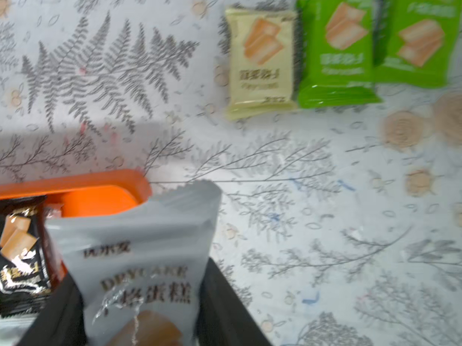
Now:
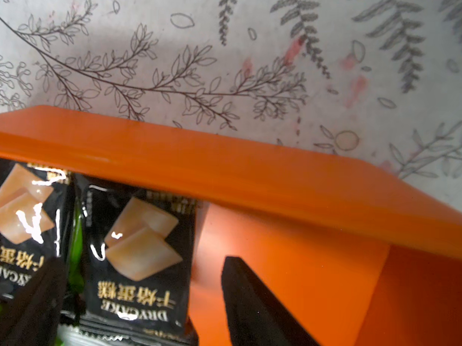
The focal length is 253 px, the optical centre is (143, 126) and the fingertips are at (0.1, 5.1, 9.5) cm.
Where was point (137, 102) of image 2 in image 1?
[19, 172]
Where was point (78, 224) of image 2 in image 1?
out of view
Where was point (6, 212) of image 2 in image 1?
out of view
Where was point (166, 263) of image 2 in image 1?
[30, 245]
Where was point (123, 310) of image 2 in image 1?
[17, 284]
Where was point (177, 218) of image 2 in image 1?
[30, 219]
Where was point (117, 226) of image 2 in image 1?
[3, 234]
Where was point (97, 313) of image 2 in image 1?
[6, 297]
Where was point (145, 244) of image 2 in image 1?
[19, 238]
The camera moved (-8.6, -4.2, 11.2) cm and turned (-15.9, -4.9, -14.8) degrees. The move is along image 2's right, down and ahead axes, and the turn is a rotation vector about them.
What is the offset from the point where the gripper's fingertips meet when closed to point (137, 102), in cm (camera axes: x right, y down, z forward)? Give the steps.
Same point in image 1: (19, 172)
Lens distortion: small
With the camera's turn undone = (19, 172) rotated by (15.9, 4.9, 14.8) degrees = (46, 72)
Disparity in x = 46 - 137 = -91 px
Pixels from centre = 46 - 143 = -97 px
Depth = (focal length * move right - pixels from centre * move ahead) / disparity = (253 * (-8.6) - (-97) * 11.2) / (-91) = (-2175.8 - (-1086.4)) / (-91) = -1089.4 / (-91) = 12.0 cm
Right of the camera = (x - centre x) * depth / focal length = (137 - 143) * 12.0 / 253 = -0.3 cm
Down from the camera = (y - centre y) * depth / focal length = (102 - 126) * 12.0 / 253 = -1.1 cm
Offset = (right, down, depth) - fingertips = (-0.3, -1.1, 12.0) - (0.1, 5.1, 9.5) = (-0.4, -6.2, 2.5) cm
Is that point where the fingertips would close? no
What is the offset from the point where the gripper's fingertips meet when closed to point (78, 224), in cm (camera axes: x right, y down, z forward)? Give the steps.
Same point in image 1: out of view, so can't triangulate
Depth: about 10.4 cm
Right of the camera: about -2.7 cm
Down from the camera: about 3.8 cm
Offset = (right, down, depth) - fingertips = (-2.7, 3.8, 10.4) - (0.1, 5.1, 9.5) = (-2.8, -1.3, 0.9) cm
Is that point where the fingertips would close? maybe
